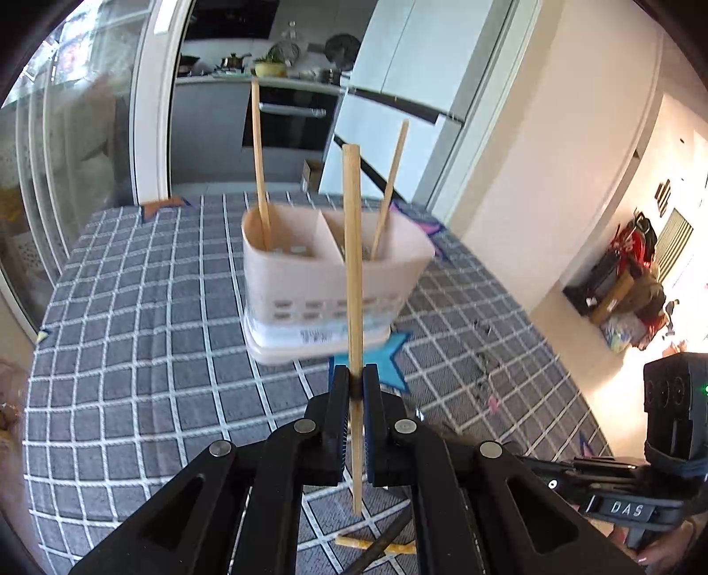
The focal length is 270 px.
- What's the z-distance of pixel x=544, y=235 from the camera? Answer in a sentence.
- I'd say 0.752 m.
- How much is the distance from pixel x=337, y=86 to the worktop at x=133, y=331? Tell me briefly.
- Straight line: 1.914 m.
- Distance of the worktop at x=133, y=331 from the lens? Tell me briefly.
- Maybe 0.225 m.
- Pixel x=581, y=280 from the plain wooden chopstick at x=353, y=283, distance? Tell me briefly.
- Around 2.943 m, point to point.
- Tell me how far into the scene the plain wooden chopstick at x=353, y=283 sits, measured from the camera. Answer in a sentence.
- It's 0.101 m away.
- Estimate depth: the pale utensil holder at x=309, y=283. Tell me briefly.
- Estimated at 0.194 m.
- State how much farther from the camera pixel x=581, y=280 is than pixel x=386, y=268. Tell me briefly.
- Around 1.814 m, I think.
